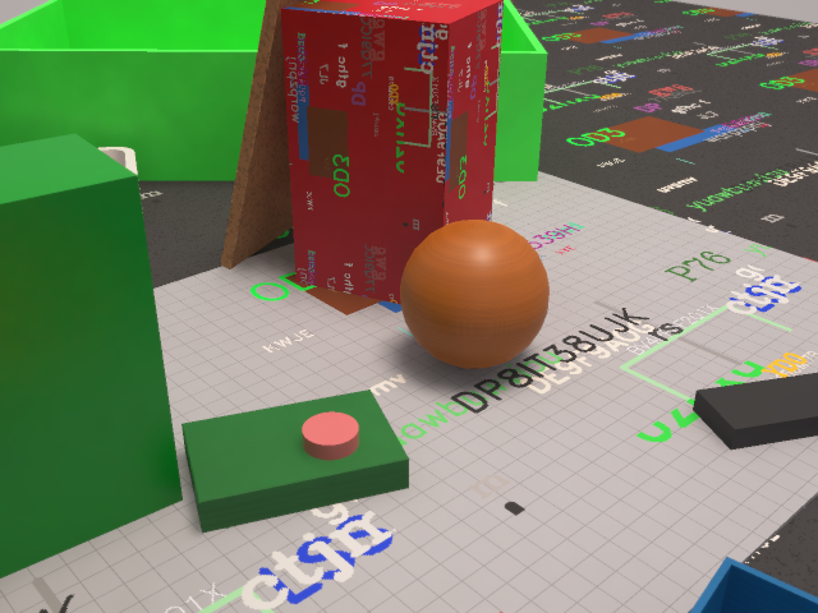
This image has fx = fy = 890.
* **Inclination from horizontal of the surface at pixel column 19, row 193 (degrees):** 1°
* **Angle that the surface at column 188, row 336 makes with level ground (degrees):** 0°
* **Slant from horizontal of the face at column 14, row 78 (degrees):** 90°
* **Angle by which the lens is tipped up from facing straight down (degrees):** 62°
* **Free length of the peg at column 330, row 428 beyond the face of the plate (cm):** 0.7 cm
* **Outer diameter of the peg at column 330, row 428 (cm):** 2.1 cm
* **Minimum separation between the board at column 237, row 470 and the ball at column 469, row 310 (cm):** 3.5 cm
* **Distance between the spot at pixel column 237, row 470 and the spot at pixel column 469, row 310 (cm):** 11.5 cm
